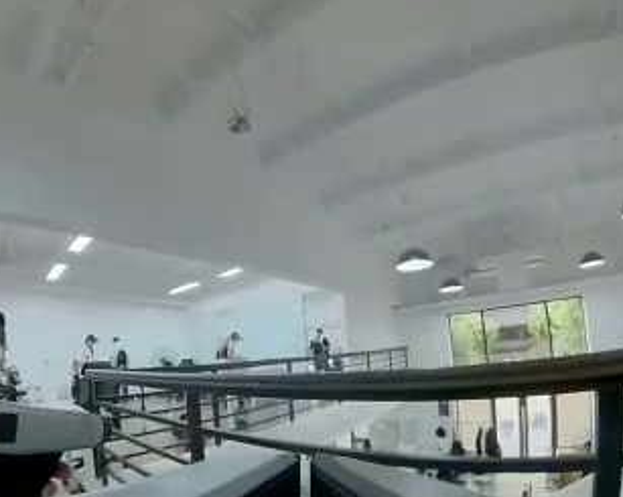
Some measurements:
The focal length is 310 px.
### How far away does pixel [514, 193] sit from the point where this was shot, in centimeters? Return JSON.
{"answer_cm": 419.3}

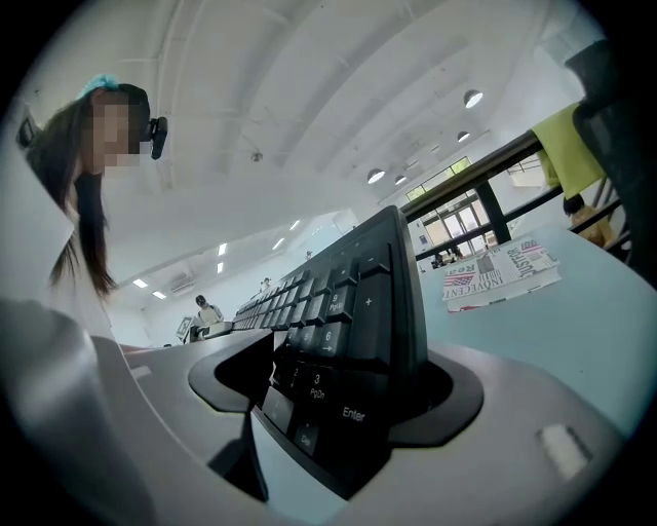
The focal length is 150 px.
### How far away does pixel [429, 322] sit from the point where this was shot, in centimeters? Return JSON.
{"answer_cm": 29.7}

